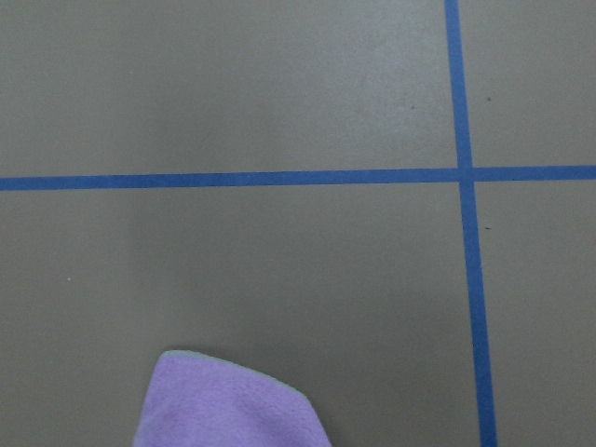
The photo places pixel (16, 87) at a depth of 33.6cm.
The distance from the camera to pixel (352, 126) is 31.2cm.
From the viewpoint of this photo, pixel (318, 250) is 29.4cm away.
Out of pixel (530, 429) and pixel (431, 23), the one further from the camera is pixel (431, 23).
